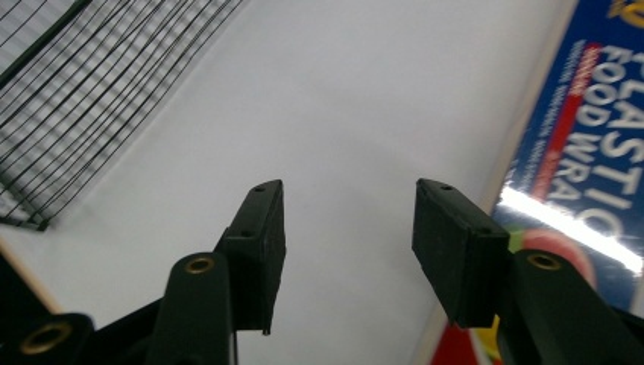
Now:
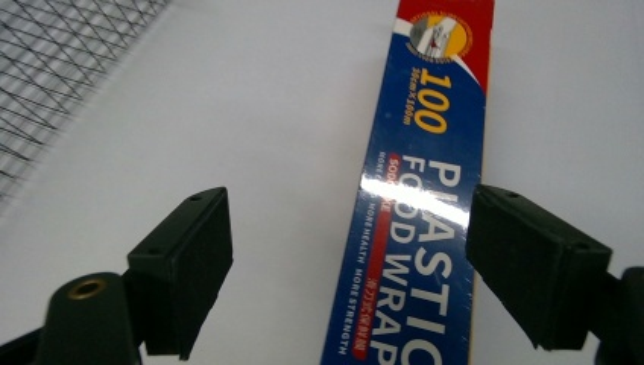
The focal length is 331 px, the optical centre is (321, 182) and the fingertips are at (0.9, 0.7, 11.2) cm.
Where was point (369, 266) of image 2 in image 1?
[552, 141]
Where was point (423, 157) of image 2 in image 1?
[629, 47]
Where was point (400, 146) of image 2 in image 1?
[603, 35]
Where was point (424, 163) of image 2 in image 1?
[629, 55]
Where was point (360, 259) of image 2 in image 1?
[545, 131]
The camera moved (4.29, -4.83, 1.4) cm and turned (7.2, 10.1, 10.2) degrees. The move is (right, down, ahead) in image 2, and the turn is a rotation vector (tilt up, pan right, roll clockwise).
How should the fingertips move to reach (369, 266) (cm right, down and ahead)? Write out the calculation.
Same point in image 1: (552, 141)
Lens distortion: small
Without the rotation = (552, 141) rotated by (-7.2, -10.1, -10.2) degrees = (466, 154)
Parallax in y = 154 - 266 = -112 px
Pixels from centre = 154 - 182 = -28 px
Depth = (focal length · move down - pixels from centre · move ahead) / parallax = (331 · (-4.83) - (-28) · 1.4) / (-112) = (-1598.73 - (-39.2)) / (-112) = -1559.53 / (-112) = 13.9 cm
Right of the camera = (x - centre x) · depth / focal length = (369 - 321) · 13.9 / 331 = 2.0 cm
Down from the camera = (y - centre y) · depth / focal length = (266 - 182) · 13.9 / 331 = 3.5 cm
Offset = (right, down, depth) - fingertips = (2.0, 3.5, 13.9) - (0.9, 0.7, 11.2) = (1.1, 2.8, 2.7) cm
Would closing now pinch that exact spot? no
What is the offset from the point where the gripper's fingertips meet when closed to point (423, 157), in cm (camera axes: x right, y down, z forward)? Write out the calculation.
Same point in image 1: (629, 47)
Lens distortion: small
Without the rotation = (629, 47) rotated by (-7.2, -10.1, -10.2) degrees = (505, 68)
Parallax in y = 68 - 157 = -89 px
Pixels from centre = 68 - 182 = -114 px
Depth = (focal length · move down - pixels from centre · move ahead) / parallax = (331 · (-4.83) - (-114) · 1.4) / (-89) = (-1598.73 - (-159.6)) / (-89) = -1439.13 / (-89) = 16.2 cm
Right of the camera = (x - centre x) · depth / focal length = (423 - 321) · 16.2 / 331 = 5.0 cm
Down from the camera = (y - centre y) · depth / focal length = (157 - 182) · 16.2 / 331 = -1.2 cm
Offset = (right, down, depth) - fingertips = (5.0, -1.2, 16.2) - (0.9, 0.7, 11.2) = (4.1, -1.9, 5.0) cm
Would closing now pinch that exact spot? no
